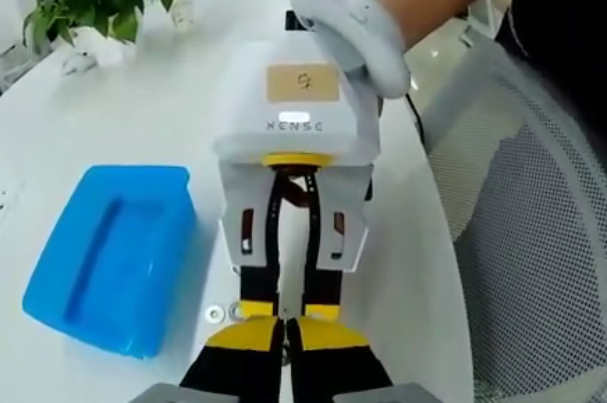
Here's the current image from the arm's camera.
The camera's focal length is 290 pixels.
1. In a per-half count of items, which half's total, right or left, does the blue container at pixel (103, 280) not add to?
Right
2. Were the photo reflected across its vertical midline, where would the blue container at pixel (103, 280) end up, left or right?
Right
